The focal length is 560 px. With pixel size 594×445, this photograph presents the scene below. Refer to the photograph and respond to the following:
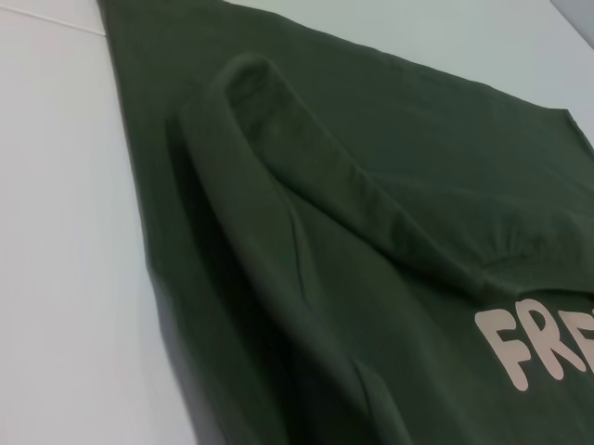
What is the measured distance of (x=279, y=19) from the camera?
0.45 m

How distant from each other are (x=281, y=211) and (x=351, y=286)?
5.1 centimetres

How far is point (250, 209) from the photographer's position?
0.859ft

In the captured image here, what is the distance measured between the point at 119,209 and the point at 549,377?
0.25m

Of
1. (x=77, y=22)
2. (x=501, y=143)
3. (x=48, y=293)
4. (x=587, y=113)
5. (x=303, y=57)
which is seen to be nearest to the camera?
(x=48, y=293)

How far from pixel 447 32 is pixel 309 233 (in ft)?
1.49

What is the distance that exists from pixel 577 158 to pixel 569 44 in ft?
1.41

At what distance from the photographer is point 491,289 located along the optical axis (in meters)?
0.33

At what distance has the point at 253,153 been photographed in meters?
0.28

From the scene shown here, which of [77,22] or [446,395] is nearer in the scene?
[446,395]

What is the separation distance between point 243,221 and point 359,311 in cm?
7.2

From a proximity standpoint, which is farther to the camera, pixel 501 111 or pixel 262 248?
pixel 501 111

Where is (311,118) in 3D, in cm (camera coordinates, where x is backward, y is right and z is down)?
(-30.4, 1.1, -5.8)

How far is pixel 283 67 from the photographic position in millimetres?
403

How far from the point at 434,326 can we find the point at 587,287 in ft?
0.58

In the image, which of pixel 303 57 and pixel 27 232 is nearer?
pixel 27 232

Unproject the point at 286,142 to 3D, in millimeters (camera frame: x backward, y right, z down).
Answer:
(-297, -2, -44)

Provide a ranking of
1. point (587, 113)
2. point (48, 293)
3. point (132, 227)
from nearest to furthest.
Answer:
point (48, 293), point (132, 227), point (587, 113)

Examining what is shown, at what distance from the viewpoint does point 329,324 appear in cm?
25.2

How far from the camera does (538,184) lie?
489 mm

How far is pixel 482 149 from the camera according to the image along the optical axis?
479 millimetres

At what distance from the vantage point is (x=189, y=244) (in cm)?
25.1

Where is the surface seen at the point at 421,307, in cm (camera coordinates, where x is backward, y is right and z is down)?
(-30.1, 7.0, 4.3)
